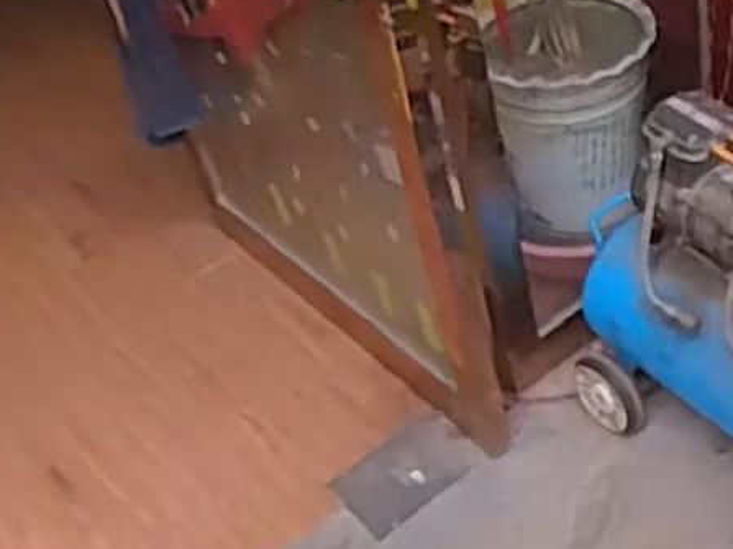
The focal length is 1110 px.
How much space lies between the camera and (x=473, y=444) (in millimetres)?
1697

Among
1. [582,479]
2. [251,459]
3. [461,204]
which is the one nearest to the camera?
[461,204]

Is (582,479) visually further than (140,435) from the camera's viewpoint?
No

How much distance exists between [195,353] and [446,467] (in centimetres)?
57.0

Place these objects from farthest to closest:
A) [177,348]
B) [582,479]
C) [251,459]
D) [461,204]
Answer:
[177,348] → [251,459] → [582,479] → [461,204]

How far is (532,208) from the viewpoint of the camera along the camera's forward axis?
1.750 meters

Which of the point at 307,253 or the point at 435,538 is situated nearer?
the point at 435,538

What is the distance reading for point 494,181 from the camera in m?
1.697

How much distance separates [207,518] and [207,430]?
0.668 ft

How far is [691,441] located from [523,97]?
22.33 inches

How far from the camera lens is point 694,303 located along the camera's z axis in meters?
1.408

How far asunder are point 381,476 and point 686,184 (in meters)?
0.651

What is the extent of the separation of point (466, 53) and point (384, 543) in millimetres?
700

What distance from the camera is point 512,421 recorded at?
5.586 feet

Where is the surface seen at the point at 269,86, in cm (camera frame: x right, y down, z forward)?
(-13.2, -26.4, 159.3)

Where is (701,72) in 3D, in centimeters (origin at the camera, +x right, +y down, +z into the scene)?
(49.8, -30.3, 159.8)

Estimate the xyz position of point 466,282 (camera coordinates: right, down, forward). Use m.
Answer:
(0.133, 0.011, 1.481)

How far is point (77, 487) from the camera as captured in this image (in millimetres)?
1774

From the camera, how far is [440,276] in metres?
1.450

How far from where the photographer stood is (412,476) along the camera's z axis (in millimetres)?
1664

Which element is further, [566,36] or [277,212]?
[277,212]

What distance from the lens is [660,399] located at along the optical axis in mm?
1649

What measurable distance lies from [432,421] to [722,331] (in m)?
0.544
